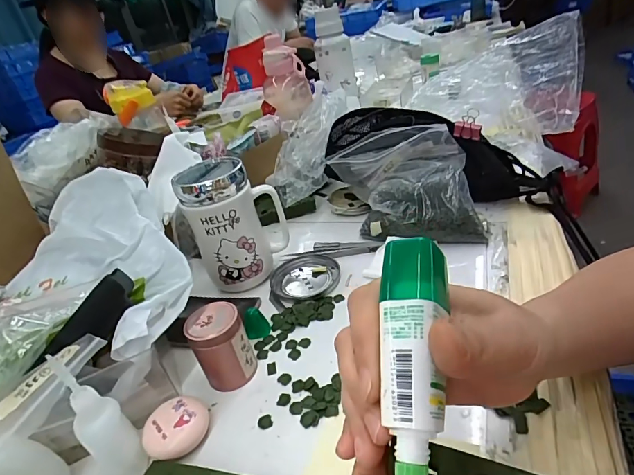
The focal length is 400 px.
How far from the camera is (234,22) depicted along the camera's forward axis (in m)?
2.20

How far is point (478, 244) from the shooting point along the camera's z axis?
1.513 ft

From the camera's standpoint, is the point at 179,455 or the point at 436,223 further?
the point at 436,223

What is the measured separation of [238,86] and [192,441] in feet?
3.21

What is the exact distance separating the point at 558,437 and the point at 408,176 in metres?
0.32

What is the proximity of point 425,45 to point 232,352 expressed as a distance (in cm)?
154.0

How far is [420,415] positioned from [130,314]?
250mm

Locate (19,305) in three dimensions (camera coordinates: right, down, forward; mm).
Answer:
(-259, 59, 361)

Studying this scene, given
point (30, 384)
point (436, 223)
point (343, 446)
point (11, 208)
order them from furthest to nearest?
1. point (11, 208)
2. point (436, 223)
3. point (30, 384)
4. point (343, 446)

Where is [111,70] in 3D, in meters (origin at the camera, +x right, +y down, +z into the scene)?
(-0.748, -0.613, 1.507)

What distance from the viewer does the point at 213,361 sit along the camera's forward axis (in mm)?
344

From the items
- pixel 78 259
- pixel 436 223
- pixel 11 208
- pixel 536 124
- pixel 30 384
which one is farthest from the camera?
pixel 536 124

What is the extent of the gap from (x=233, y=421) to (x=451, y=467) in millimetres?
206

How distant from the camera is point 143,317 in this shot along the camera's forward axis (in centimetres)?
31.0

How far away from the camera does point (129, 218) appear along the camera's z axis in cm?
41.4

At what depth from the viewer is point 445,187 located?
46.7 cm

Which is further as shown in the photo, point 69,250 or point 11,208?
point 11,208

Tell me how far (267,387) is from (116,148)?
0.39m

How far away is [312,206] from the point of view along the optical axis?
0.60m

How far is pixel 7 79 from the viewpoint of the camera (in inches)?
89.83

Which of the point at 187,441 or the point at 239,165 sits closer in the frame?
the point at 187,441

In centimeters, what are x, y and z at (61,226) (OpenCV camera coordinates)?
(-25.0, -1.1, 40.5)

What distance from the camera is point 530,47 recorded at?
24.93 inches
